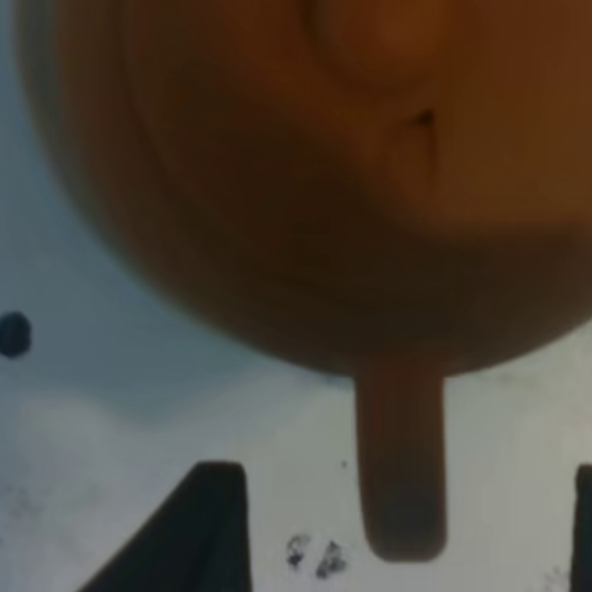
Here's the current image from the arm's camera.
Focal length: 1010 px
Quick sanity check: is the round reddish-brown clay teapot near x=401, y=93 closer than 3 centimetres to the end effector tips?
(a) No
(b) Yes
a
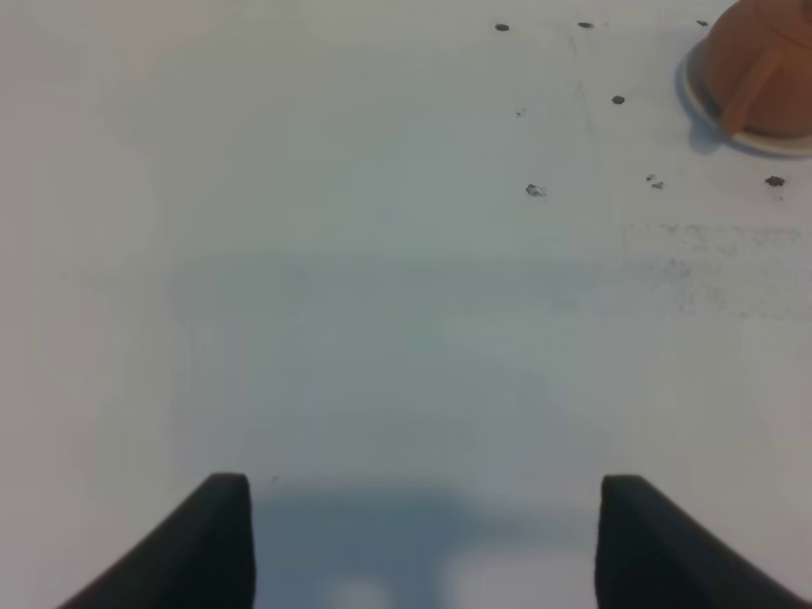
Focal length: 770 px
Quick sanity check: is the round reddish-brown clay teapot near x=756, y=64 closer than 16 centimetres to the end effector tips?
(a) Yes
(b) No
b
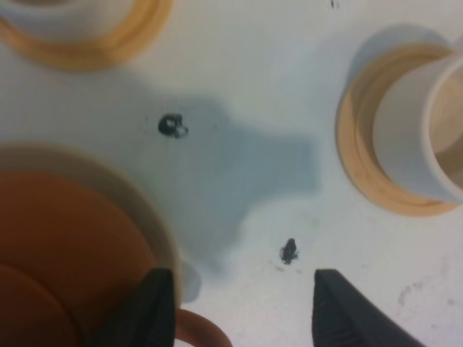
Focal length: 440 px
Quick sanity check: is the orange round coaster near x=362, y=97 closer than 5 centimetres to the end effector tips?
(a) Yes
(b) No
b
